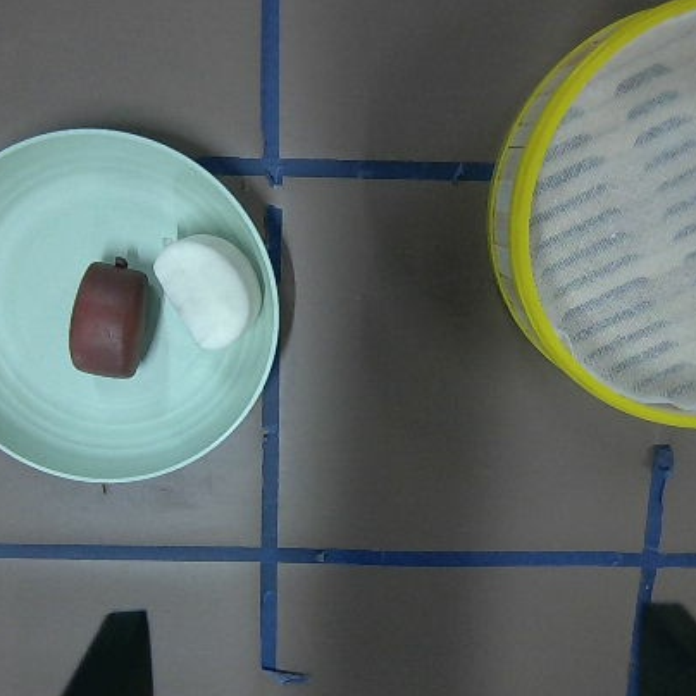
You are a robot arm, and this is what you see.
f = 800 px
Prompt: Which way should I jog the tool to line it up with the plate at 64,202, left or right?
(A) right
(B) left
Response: (B)

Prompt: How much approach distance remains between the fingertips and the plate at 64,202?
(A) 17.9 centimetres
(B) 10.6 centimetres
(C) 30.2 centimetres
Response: (C)

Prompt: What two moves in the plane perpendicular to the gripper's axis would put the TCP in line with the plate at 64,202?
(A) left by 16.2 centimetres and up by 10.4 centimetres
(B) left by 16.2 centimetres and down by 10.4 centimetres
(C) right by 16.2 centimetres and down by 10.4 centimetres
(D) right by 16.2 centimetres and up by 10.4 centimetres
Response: (A)

